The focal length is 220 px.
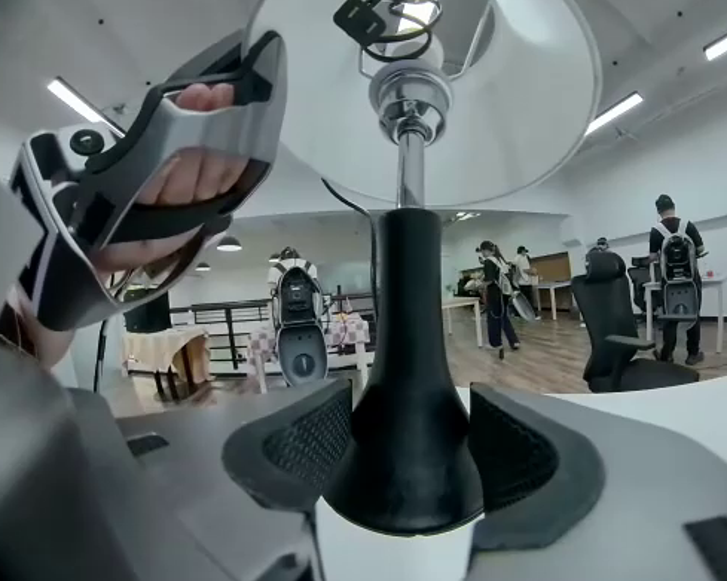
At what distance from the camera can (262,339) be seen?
2000mm

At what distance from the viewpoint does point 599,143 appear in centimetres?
205.2

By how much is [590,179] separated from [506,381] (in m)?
4.107

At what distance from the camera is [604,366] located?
750mm

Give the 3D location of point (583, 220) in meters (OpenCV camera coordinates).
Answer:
(4.169, -1.322, 2.949)

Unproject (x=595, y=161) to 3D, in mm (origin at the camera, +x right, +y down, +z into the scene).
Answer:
(4077, -2340, 2356)

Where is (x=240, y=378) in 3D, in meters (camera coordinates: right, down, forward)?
(-1.750, 1.222, 2.998)

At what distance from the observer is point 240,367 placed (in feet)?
10.428

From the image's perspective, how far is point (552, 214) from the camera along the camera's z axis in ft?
11.140

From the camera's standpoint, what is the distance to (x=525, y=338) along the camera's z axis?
9.937 ft

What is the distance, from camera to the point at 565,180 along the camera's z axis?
10.319 ft

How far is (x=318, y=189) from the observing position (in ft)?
10.251

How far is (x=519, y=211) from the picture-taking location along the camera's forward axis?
3252 mm

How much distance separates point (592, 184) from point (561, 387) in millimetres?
3896

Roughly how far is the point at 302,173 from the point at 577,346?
4.594 m
